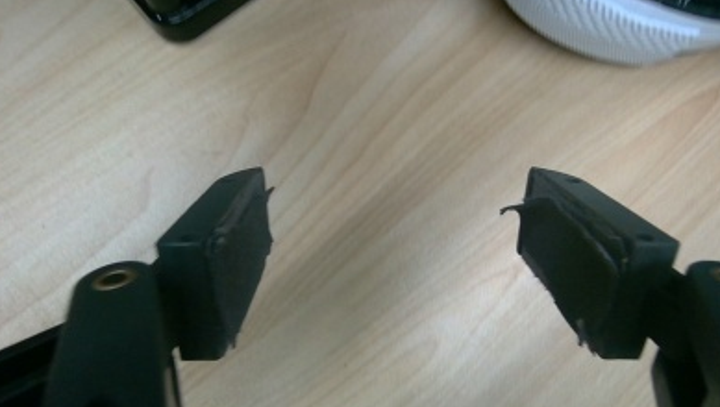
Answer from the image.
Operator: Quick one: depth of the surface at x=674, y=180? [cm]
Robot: 18.7 cm
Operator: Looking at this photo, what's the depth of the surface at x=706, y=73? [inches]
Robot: 7.9 in
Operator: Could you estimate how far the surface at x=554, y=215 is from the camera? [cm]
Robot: 9.2 cm
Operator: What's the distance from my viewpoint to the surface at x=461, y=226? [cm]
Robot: 17.6 cm
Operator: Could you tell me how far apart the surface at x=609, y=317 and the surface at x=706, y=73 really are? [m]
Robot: 0.201 m
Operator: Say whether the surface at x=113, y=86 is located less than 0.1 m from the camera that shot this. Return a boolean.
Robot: false
